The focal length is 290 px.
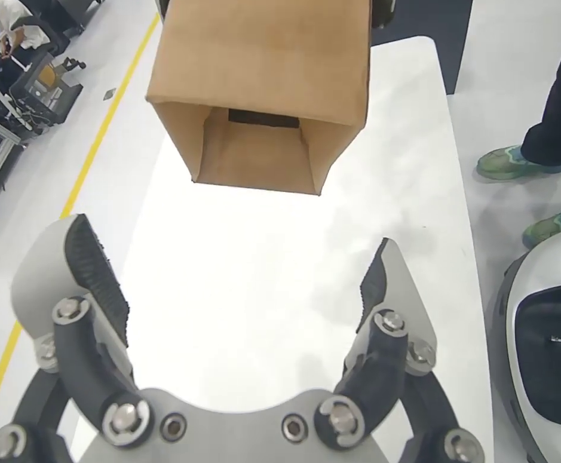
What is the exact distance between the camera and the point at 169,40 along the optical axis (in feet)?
0.324

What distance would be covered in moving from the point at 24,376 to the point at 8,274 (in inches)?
32.32

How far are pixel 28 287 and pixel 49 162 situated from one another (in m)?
2.876

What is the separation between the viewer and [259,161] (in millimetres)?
182

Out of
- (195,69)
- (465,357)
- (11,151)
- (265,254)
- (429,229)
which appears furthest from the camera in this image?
(11,151)

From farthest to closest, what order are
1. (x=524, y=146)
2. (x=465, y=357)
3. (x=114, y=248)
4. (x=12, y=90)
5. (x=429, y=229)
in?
(x=12, y=90) → (x=114, y=248) → (x=524, y=146) → (x=429, y=229) → (x=465, y=357)

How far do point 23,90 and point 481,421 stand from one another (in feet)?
10.634

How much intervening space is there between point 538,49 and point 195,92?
5.865 ft

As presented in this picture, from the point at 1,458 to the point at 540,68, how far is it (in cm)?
178.2

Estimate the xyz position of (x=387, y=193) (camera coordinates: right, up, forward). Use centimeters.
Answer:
(16.0, 5.7, 45.4)

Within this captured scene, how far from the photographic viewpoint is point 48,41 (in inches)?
91.07

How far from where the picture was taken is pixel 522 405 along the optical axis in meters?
0.638

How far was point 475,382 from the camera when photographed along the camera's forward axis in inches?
13.11

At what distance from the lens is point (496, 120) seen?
1.182 metres

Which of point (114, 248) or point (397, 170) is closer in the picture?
point (397, 170)

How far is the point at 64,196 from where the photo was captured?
1865 millimetres

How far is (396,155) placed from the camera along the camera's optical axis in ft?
1.559

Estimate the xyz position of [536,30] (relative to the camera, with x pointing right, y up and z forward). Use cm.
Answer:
(115.4, 89.6, 129.9)

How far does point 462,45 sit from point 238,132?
4.151 ft

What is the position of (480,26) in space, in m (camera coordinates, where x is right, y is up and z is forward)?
(0.956, 0.974, 1.397)

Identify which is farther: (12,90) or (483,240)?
(12,90)

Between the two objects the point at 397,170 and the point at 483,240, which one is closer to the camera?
the point at 397,170

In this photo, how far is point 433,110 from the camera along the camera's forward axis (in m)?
0.487
